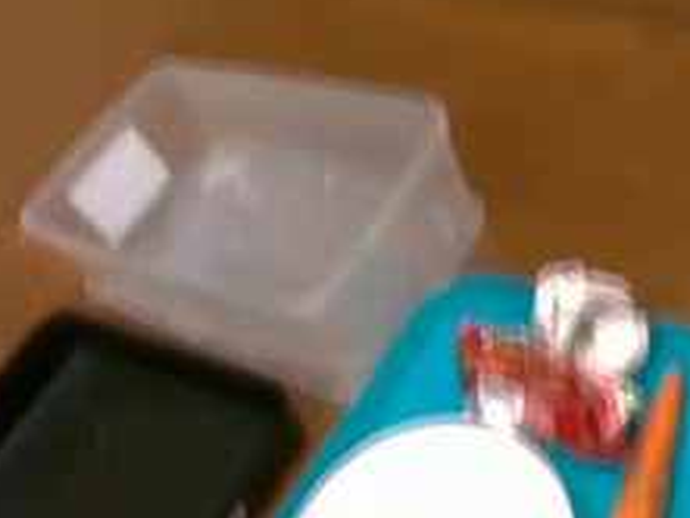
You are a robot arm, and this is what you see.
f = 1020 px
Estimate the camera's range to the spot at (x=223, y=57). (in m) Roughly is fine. Looks like 1.07 m.
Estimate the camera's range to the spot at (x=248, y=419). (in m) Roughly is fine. Looks like 0.74 m.
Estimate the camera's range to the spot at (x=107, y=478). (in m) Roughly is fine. Looks like 0.76 m.
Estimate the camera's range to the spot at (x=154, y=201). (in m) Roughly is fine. Looks like 0.91 m.
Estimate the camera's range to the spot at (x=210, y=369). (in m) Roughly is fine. Looks like 0.75 m.
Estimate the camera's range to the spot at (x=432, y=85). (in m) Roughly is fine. Looks like 0.90 m.
